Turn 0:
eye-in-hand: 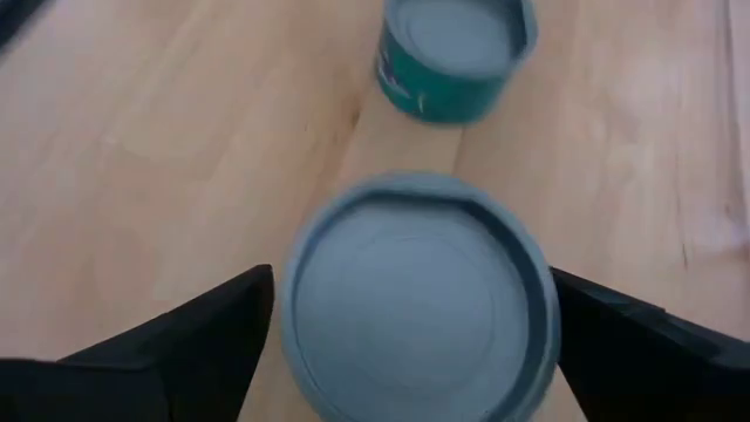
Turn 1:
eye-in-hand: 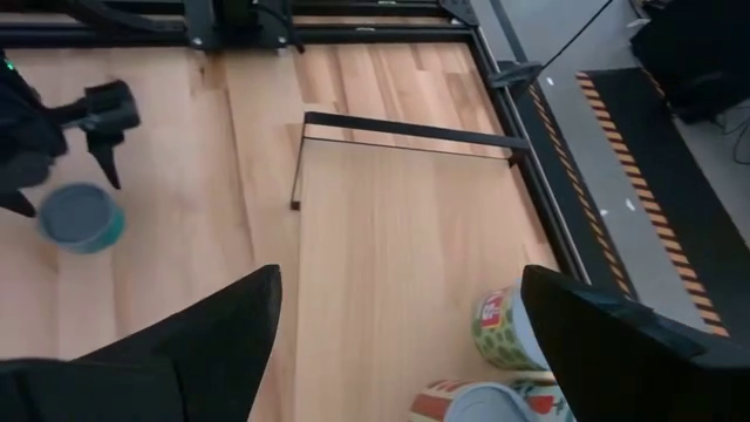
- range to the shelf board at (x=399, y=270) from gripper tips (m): 0.19
